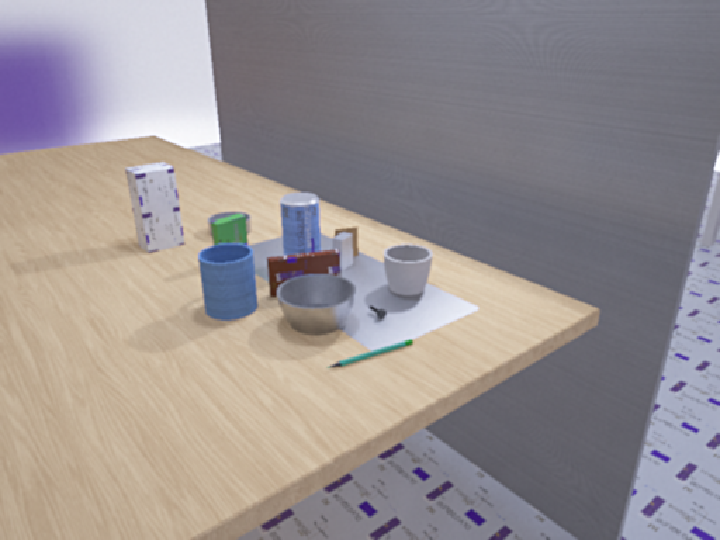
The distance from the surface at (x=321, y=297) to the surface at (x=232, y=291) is 13.1 cm.
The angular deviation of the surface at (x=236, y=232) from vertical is 0 deg.
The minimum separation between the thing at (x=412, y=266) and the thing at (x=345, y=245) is 8.6 cm.
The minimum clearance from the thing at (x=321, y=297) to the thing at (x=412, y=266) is 8.1 cm.
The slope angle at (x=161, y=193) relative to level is 90 deg.
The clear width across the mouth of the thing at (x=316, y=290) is 10.3 cm.
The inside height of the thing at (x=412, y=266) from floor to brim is 5.3 cm.
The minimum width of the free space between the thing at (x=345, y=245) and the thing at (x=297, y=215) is 2.6 cm.
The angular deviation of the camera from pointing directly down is 66 deg.
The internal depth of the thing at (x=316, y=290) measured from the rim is 4.2 cm.
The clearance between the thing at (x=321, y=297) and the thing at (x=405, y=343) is 6.7 cm.
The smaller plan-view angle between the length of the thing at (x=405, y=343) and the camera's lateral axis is 29 deg.
